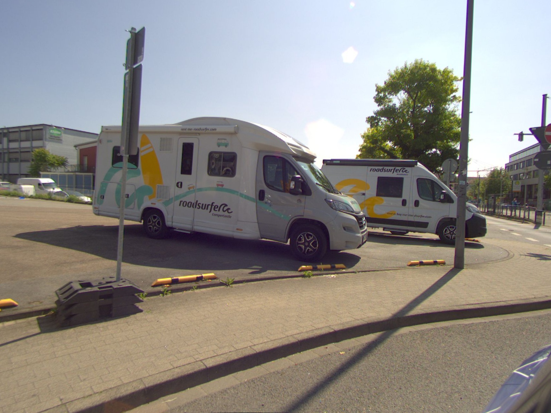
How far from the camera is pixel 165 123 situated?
29.3ft

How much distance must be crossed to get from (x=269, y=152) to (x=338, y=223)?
1.96m

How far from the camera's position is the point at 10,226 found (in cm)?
800

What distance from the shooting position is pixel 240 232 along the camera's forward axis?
23.4 ft

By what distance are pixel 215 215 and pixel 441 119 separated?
29550 mm

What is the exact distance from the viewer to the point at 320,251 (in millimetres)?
6640

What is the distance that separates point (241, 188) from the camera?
7.10m

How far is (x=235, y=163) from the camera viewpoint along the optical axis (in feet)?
23.3

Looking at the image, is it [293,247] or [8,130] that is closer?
[293,247]

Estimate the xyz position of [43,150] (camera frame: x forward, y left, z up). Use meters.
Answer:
(44.49, 31.81, 7.38)

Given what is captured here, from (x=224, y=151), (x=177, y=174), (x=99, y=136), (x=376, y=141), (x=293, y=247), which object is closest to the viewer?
(x=293, y=247)

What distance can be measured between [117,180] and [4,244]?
2.88 m

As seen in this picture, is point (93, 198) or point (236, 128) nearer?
point (236, 128)

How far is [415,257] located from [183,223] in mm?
5195

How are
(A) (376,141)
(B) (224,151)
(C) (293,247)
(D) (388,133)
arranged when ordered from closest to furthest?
(C) (293,247) < (B) (224,151) < (D) (388,133) < (A) (376,141)

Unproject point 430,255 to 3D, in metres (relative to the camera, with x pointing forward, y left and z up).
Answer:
(8.14, -3.53, -1.08)

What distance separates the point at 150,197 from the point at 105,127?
87.0 inches

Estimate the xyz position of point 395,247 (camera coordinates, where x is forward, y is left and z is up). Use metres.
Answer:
(9.24, -3.12, -1.03)

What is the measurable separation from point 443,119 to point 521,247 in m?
24.0

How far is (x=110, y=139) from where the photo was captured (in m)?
8.50

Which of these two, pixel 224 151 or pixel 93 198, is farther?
pixel 93 198

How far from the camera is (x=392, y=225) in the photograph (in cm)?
1178

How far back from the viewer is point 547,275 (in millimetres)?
6838
